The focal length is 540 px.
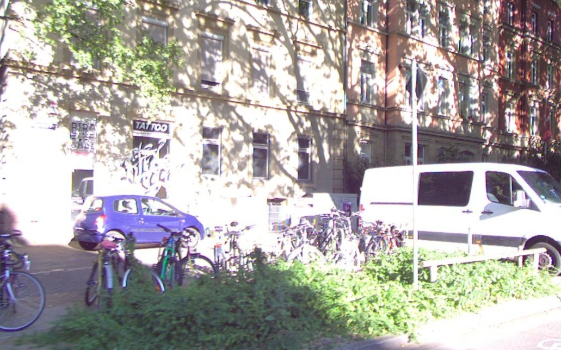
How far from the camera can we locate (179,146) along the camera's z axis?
19019 millimetres

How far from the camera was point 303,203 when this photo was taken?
61.5ft

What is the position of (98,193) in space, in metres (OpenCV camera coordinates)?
(-4.77, 0.48, 14.02)

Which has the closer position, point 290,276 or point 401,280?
point 290,276

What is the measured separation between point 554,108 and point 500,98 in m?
7.54

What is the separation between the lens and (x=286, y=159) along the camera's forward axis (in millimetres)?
22436

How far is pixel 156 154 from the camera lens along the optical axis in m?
18.7

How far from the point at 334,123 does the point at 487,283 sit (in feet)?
56.3

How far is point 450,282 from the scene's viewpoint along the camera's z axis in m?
7.55

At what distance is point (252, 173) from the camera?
21183 mm

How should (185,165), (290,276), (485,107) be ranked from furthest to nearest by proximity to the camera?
(485,107)
(185,165)
(290,276)

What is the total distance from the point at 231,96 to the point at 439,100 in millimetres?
13484

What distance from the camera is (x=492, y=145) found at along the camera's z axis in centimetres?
3369

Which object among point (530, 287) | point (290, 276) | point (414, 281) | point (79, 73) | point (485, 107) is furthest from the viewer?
point (485, 107)

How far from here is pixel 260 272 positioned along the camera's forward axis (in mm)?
6373

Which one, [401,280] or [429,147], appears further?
[429,147]

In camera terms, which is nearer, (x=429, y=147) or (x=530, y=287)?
(x=530, y=287)

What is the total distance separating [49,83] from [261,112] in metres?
8.26

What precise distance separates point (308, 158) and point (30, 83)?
1165cm

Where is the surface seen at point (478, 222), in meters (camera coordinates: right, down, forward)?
(4.26, 0.99, 11.73)

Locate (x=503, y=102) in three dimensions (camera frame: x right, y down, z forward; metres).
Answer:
(14.13, -4.38, 34.87)

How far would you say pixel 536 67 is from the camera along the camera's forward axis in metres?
37.9

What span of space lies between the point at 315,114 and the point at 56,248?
504 inches
